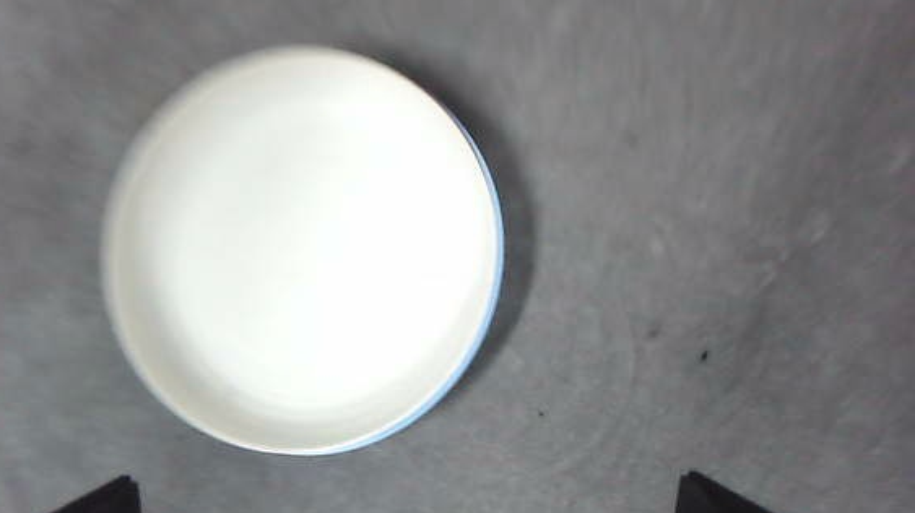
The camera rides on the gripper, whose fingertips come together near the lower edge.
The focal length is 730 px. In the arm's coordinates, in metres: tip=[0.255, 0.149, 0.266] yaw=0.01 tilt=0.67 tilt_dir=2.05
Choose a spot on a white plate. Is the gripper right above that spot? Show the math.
White plate: at (301, 249)
Going straight down, the gripper lands at: (574, 491)
Gap right in the image ≈ -0.135 m
Gap up in the image ≈ 0.124 m
Image right, in the arm's axes = (cos(yaw), sin(yaw)) = (cos(0.01), sin(0.01)) = (1.000, 0.010)
Image up, in the arm's axes = (-sin(yaw), cos(yaw)) = (-0.010, 1.000)
Move = gap right × image right + gap up × image up = -0.135 × (1.000, 0.010) + 0.124 × (-0.010, 1.000) = (-0.136, 0.123) m
New position = tip + move = (0.255, 0.149) + (-0.136, 0.123) = (0.119, 0.272) m
Length of the move = √((-0.136)² + 0.123²) = 0.183 m
Lined up (within 0.02 m)? 0.183 ≥ 0.02, so no
